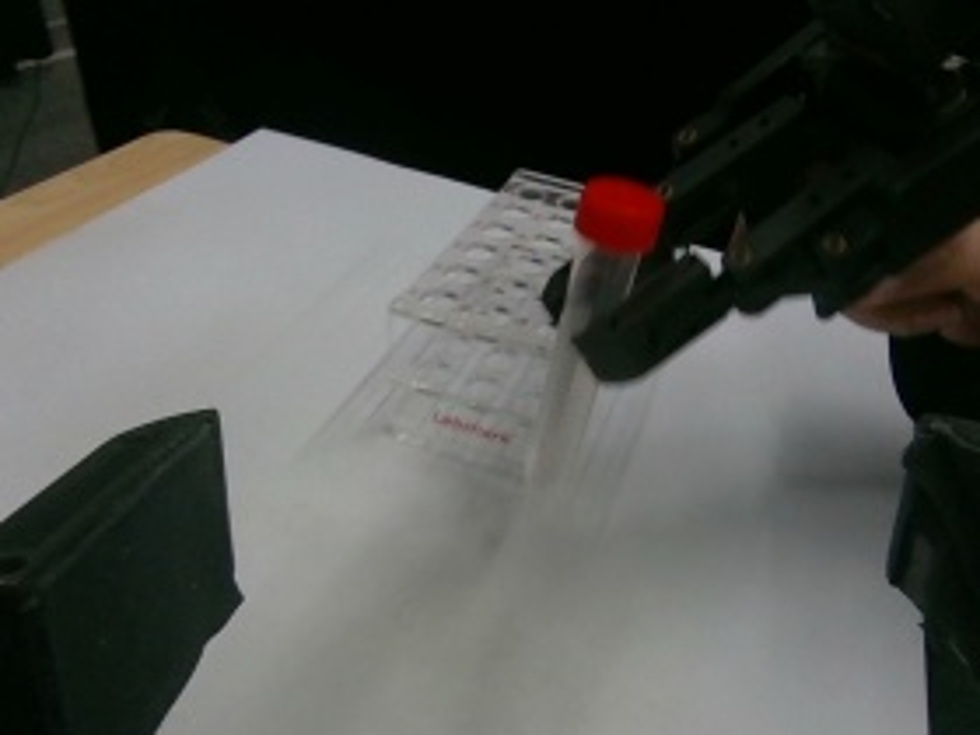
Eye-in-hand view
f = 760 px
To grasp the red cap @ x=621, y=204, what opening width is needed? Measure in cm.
2.0 cm
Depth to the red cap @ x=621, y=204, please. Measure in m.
0.186 m
